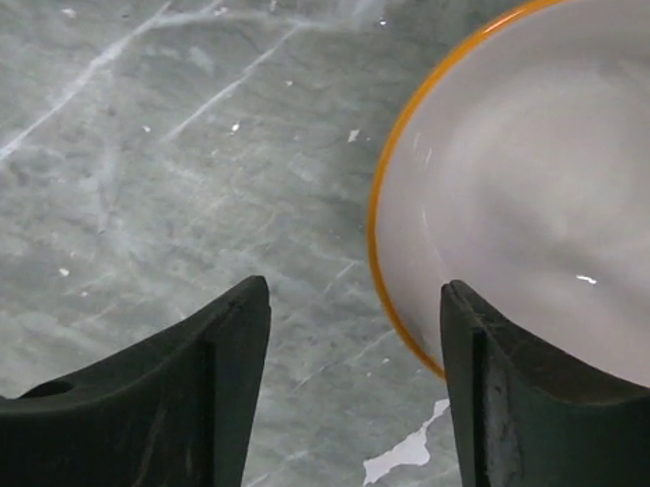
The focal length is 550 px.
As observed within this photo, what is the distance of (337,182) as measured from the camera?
18.2 cm

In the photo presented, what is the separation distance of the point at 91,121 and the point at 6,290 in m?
0.081

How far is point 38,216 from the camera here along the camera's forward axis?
204 mm

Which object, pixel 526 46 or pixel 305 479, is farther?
pixel 305 479

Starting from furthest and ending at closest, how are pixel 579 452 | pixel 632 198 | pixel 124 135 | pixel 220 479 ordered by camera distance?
pixel 124 135 → pixel 632 198 → pixel 220 479 → pixel 579 452

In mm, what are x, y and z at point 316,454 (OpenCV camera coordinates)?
(-3, 90, 237)

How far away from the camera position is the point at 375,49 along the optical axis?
16.2 cm

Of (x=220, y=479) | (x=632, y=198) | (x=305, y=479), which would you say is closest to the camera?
(x=220, y=479)

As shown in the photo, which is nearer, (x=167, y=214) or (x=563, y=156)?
(x=563, y=156)

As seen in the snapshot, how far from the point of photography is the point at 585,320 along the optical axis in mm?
159

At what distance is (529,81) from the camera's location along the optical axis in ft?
0.482

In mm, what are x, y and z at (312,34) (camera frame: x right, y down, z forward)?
(-4, -63, 163)

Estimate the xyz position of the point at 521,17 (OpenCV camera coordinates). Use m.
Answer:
(0.040, -0.046, 0.107)

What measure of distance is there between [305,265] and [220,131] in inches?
2.15

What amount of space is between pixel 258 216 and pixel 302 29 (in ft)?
0.210

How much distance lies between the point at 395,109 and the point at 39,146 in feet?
0.397

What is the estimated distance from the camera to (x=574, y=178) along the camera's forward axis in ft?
0.523

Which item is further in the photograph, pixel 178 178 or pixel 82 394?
pixel 178 178

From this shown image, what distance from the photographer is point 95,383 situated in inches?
3.02

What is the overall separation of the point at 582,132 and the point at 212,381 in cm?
12.3

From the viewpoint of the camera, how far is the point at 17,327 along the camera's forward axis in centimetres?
22.8

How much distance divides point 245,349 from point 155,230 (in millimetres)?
82

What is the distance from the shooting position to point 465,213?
165 mm
